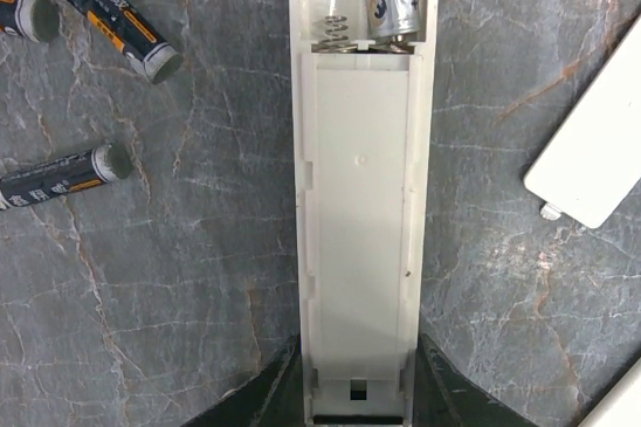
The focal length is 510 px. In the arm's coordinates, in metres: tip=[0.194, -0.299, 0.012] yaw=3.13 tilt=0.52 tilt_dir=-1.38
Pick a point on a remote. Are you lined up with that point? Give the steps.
Remote: at (360, 209)
Where the gripper would land: (359, 344)
Offset right in the image ≈ 0.003 m
Offset up in the image ≈ 0.046 m
Image right, in the arm's axes = (cos(yaw), sin(yaw)) = (cos(3.13), sin(3.13)) = (-1.000, 0.012)
Image up, in the arm's axes = (-sin(yaw), cos(yaw)) = (-0.012, -1.000)
Move = offset right · image right + offset up · image up = 0.003 · (-1.000, 0.012) + 0.046 · (-0.012, -1.000) = (-0.004, -0.046) m
Goal = tip + move = (0.194, -0.299) + (-0.004, -0.046) = (0.190, -0.345) m
Length of the move = √((-0.004)² + (-0.046)²) = 0.046 m
Lined up (within 0.02 m)? 0.046 ≥ 0.02, so no
